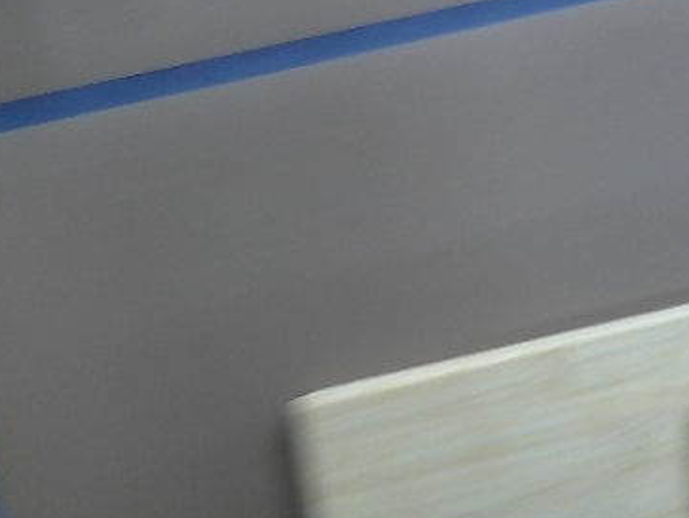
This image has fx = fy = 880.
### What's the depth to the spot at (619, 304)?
Depth: 32.5 centimeters.

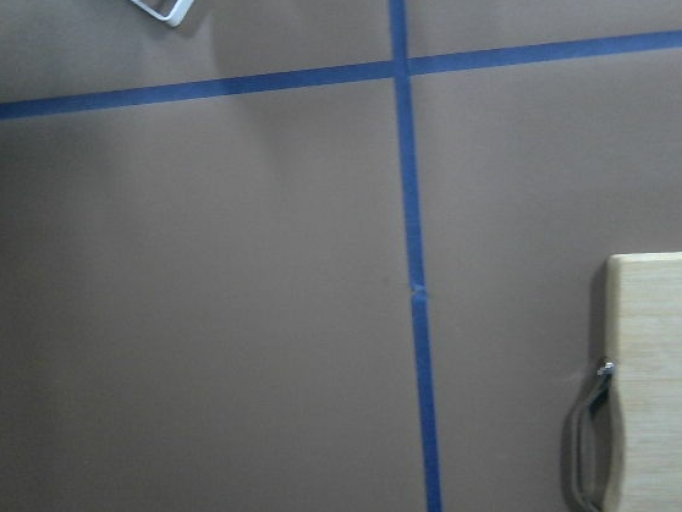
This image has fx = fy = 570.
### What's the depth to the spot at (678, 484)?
Depth: 31.5 centimeters.

